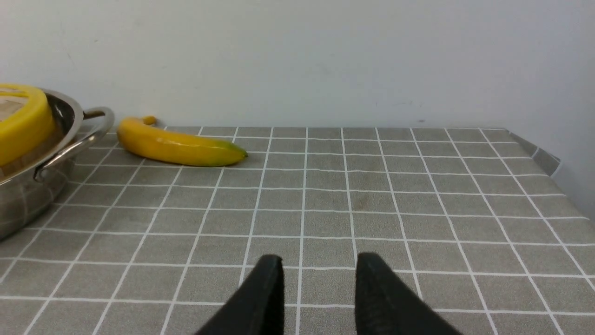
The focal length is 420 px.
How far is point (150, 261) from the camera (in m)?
0.368
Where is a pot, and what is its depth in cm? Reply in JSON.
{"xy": [31, 187], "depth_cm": 37.5}
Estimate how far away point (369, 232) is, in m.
0.401
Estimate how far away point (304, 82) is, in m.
0.566
